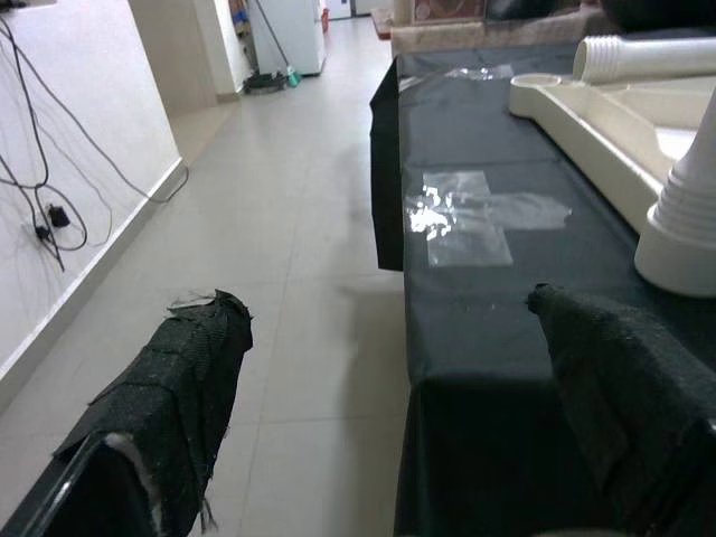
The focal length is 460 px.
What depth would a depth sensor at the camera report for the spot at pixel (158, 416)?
about 6.4cm

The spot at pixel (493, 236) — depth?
about 31.8cm

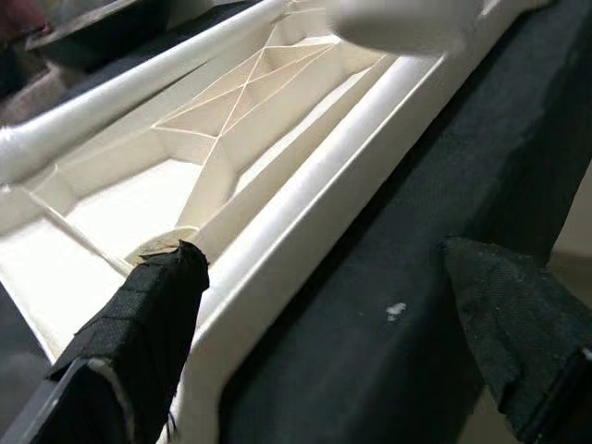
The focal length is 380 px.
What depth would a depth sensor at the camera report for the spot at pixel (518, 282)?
about 7.1cm

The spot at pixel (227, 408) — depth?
about 13.1cm

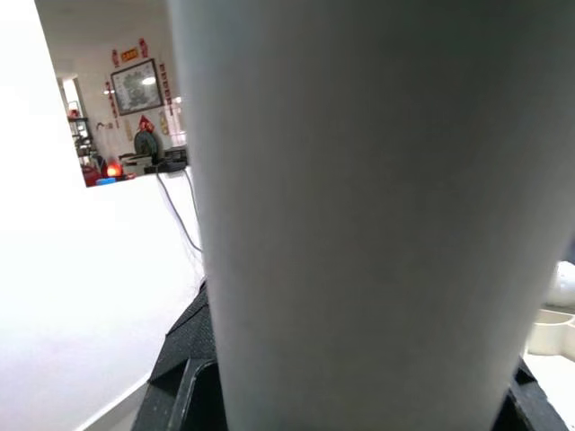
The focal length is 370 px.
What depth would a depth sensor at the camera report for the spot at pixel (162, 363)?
about 6.6cm

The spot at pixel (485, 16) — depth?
about 4.0cm

